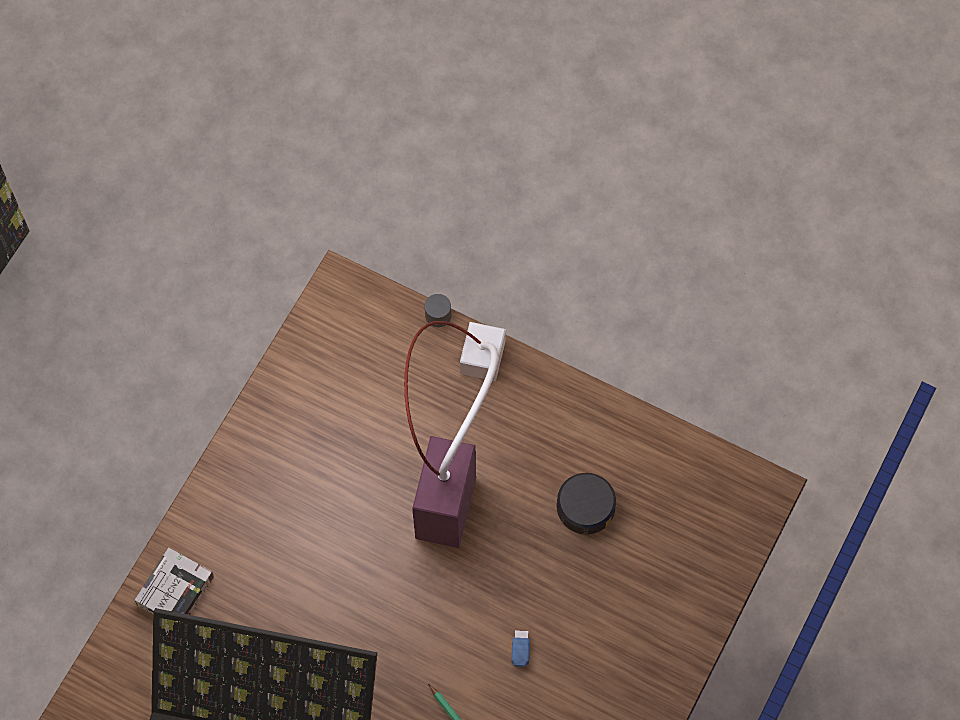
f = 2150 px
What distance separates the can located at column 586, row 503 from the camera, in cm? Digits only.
309
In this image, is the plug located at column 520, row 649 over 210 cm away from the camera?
yes
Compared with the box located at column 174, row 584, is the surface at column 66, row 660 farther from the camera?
yes
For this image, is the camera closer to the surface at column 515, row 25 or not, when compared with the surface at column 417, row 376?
no
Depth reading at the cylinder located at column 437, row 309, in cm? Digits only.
321
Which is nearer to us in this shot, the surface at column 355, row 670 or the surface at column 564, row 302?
surface at column 355, row 670
